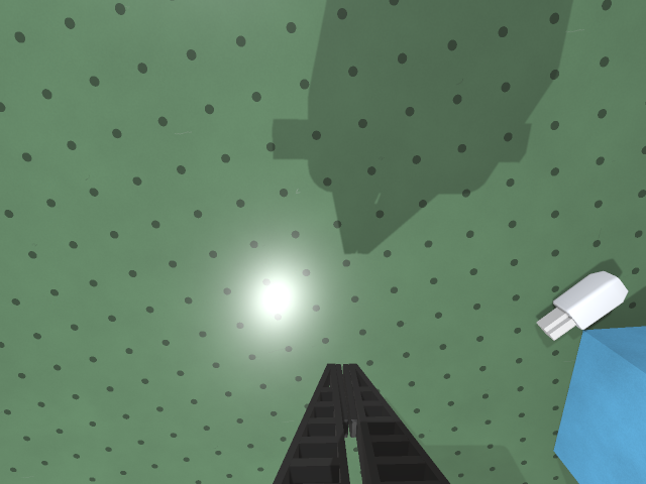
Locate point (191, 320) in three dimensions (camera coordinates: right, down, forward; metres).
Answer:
(-0.077, 0.046, 0.181)

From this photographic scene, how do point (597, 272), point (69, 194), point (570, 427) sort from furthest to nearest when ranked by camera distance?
point (570, 427) > point (597, 272) > point (69, 194)

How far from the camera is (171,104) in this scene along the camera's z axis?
145 millimetres

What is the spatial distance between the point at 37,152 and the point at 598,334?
32.3cm

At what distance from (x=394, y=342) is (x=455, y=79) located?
14.7 cm

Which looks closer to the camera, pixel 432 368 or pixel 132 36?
pixel 132 36

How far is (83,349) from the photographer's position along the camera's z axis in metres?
0.185

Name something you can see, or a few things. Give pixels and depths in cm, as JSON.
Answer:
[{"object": "plug", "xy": [583, 304], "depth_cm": 17.0}]

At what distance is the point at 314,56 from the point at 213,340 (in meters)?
0.163

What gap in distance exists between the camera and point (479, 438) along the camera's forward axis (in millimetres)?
218

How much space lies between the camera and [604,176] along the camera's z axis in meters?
0.163

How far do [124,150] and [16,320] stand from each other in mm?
123

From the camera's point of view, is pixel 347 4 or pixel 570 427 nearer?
pixel 347 4

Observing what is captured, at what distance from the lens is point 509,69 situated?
0.145 m

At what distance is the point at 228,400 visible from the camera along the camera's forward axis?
201 millimetres

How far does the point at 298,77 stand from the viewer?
144mm

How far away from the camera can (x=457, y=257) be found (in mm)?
174

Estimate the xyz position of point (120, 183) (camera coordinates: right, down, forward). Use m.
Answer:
(-0.102, -0.030, 0.156)
